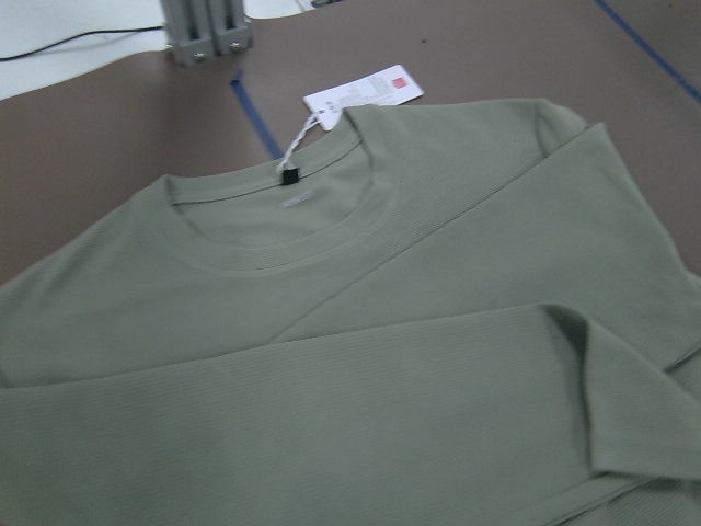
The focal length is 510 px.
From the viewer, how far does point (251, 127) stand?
0.42 meters

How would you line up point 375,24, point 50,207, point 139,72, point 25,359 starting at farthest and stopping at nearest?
1. point 375,24
2. point 139,72
3. point 50,207
4. point 25,359

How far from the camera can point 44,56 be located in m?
0.56

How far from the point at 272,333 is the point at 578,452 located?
0.702 feet

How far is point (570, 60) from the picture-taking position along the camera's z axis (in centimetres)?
49.4

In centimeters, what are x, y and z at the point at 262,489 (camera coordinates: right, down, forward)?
(-5.3, 13.2, 30.2)

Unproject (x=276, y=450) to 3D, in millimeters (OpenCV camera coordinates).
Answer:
(-46, 113, 311)

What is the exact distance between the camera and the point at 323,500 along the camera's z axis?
30.2 cm

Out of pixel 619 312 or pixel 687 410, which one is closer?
pixel 687 410

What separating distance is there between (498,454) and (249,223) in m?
0.23

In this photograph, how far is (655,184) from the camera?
0.44 metres

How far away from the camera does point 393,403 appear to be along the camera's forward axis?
33.1cm

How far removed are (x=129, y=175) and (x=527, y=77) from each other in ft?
1.19

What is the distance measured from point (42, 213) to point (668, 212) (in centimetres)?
49.3

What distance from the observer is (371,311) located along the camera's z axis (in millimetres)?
358

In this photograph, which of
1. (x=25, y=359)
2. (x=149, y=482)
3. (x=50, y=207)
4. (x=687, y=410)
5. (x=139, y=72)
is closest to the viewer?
(x=149, y=482)

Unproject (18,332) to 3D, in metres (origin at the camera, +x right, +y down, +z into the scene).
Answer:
(-0.216, 0.043, 0.329)

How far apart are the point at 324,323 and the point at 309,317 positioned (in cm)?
1.2

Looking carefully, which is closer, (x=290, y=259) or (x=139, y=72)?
(x=290, y=259)

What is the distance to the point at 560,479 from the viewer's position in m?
0.32

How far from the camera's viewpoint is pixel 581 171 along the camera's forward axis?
1.420 feet

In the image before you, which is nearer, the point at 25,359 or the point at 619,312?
the point at 25,359

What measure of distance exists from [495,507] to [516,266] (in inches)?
6.66
